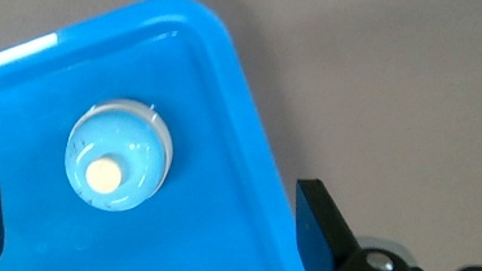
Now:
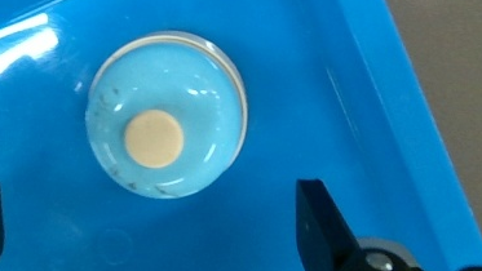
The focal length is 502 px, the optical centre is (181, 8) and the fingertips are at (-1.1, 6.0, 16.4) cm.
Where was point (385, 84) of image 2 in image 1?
[249, 150]
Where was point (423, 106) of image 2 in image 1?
[272, 165]
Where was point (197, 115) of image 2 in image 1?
[133, 159]
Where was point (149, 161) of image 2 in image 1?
[101, 188]
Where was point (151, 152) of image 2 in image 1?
[103, 182]
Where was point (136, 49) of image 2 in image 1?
[98, 114]
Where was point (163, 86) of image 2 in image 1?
[113, 140]
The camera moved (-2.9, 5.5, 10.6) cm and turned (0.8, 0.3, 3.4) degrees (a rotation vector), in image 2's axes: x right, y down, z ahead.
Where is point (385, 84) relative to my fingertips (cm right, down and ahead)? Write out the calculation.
Same point in image 1: (249, 150)
Lens distortion: small
With the camera's turn undone = (249, 150) rotated by (-0.8, -0.3, -3.4) degrees = (255, 153)
Parallax in x = 255 - 385 = -130 px
Pixels from centre = 255 - 181 = 74 px
Depth = (focal length * move right - pixels from centre * move ahead) / parallax = (502 * (-2.9) - 74 * 10.6) / (-130) = (-1455.8 - 784.4) / (-130) = -2240.2 / (-130) = 17.2 cm
Right of the camera = (x - centre x) * depth / focal length = (385 - 181) * 17.2 / 502 = 7.0 cm
Down from the camera = (y - centre y) * depth / focal length = (84 - 8) * 17.2 / 502 = 2.6 cm
Offset = (right, down, depth) - fingertips = (7.0, 2.6, 17.2) - (-1.1, 6.0, 16.4) = (8.1, -3.4, 0.8) cm
Between the fingers? no
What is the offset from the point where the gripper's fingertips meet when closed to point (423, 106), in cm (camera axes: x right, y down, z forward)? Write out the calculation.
Same point in image 1: (272, 165)
Lens distortion: small
With the camera's turn undone = (272, 165) rotated by (-0.8, -0.3, -3.4) degrees = (279, 167)
Parallax in x = 279 - 423 = -144 px
Pixels from centre = 279 - 181 = 98 px
Depth = (focal length * move right - pixels from centre * move ahead) / parallax = (502 * (-2.9) - 98 * 10.6) / (-144) = (-1455.8 - 1038.8) / (-144) = -2494.6 / (-144) = 17.3 cm
Right of the camera = (x - centre x) * depth / focal length = (423 - 181) * 17.3 / 502 = 8.3 cm
Down from the camera = (y - centre y) * depth / focal length = (106 - 8) * 17.3 / 502 = 3.4 cm
Offset = (right, down, depth) - fingertips = (8.3, 3.4, 17.3) - (-1.1, 6.0, 16.4) = (9.4, -2.6, 0.9) cm
Between the fingers? no
